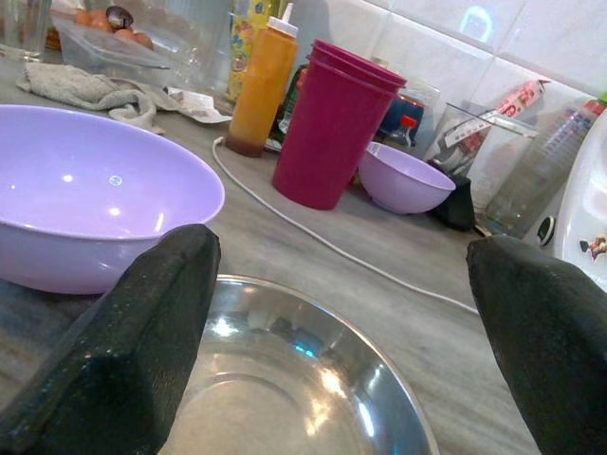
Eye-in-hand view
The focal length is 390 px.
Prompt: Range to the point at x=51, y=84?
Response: Maybe 41.1 cm.

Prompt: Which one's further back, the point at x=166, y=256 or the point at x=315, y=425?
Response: The point at x=315, y=425, by depth.

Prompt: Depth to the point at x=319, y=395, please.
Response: 19.4 cm from the camera.

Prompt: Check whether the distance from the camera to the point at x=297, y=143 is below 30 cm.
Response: No

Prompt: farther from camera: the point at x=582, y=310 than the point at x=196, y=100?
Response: No

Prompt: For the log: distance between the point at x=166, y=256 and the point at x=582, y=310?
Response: My estimate is 7.4 cm.

